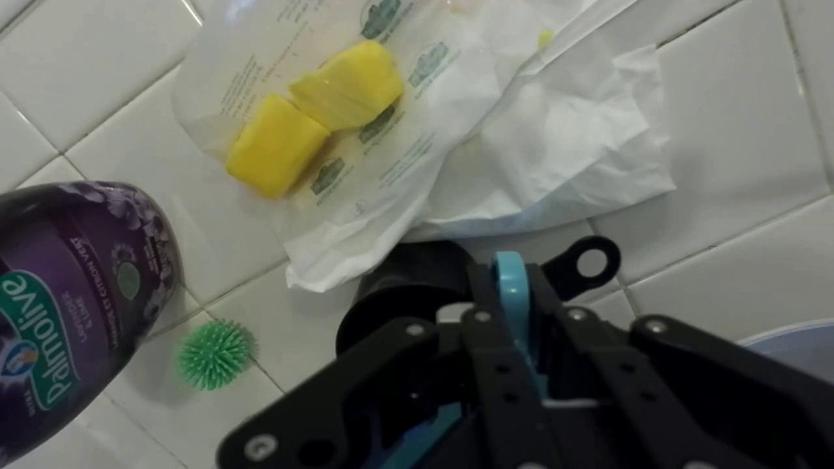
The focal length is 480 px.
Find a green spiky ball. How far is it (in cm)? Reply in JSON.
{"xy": [214, 354], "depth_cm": 27.7}
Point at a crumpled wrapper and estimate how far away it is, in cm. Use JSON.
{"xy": [456, 117], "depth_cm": 21.4}
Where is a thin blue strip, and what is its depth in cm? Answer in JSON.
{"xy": [514, 287], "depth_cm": 15.2}
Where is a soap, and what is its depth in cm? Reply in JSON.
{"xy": [59, 326], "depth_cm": 19.4}
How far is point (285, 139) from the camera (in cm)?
21.5
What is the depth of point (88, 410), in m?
0.339
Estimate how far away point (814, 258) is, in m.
0.255
